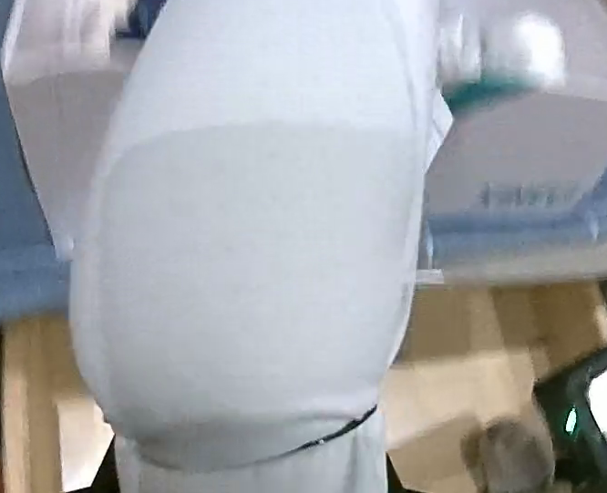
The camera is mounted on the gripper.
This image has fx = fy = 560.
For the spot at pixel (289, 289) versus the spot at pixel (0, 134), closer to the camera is the spot at pixel (289, 289).
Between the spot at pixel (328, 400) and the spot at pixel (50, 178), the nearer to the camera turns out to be the spot at pixel (328, 400).
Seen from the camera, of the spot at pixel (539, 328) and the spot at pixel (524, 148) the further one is the spot at pixel (539, 328).
